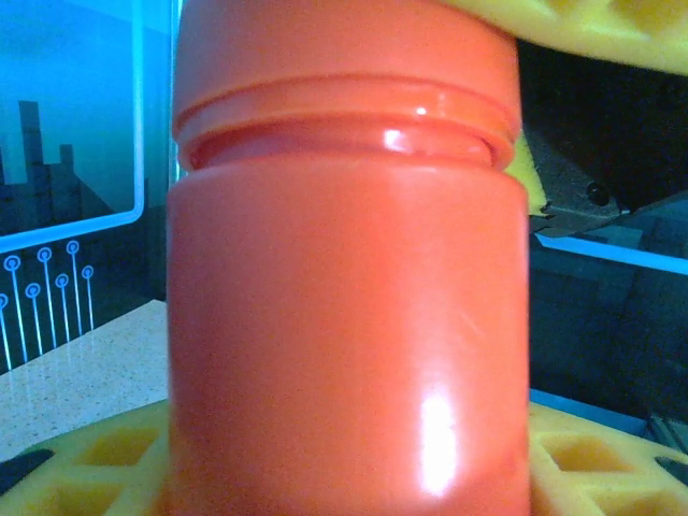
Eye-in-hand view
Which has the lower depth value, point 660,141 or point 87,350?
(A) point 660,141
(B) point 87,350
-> (A)
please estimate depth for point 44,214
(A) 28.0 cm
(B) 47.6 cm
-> (B)
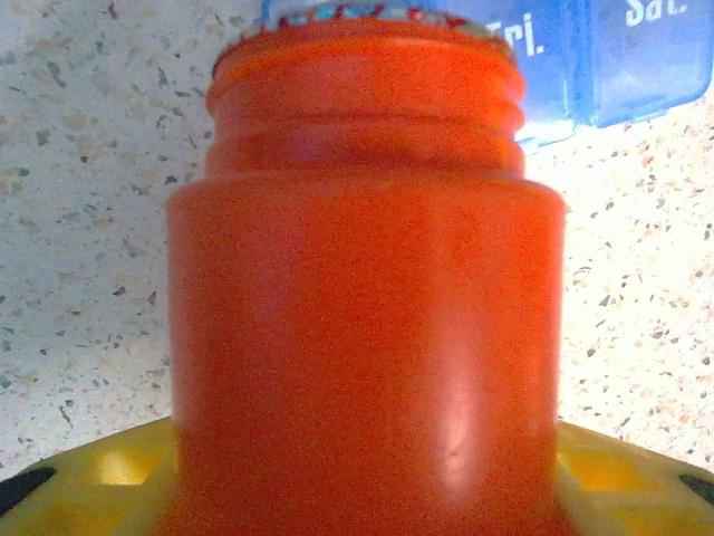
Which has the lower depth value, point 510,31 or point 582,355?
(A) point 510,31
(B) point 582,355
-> (A)
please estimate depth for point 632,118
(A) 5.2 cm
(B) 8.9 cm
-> (B)
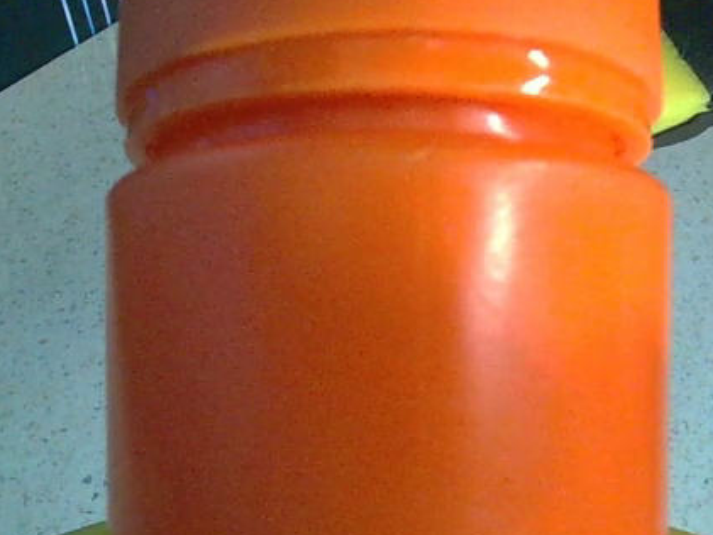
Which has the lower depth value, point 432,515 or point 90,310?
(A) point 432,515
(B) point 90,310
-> (A)
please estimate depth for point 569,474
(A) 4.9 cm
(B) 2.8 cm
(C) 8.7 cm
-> (A)
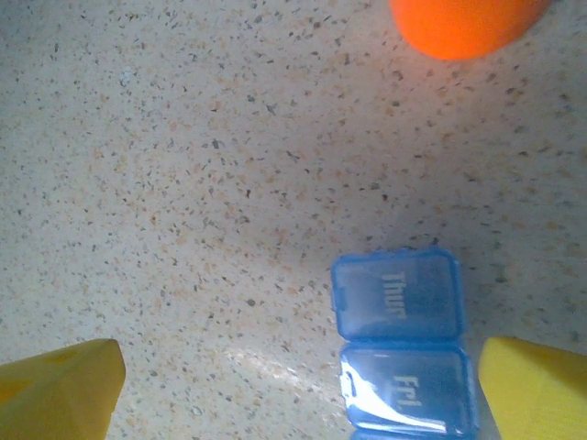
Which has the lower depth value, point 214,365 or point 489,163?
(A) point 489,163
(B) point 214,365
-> (A)
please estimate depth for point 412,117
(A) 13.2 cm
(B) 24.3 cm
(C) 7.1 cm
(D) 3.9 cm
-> (A)
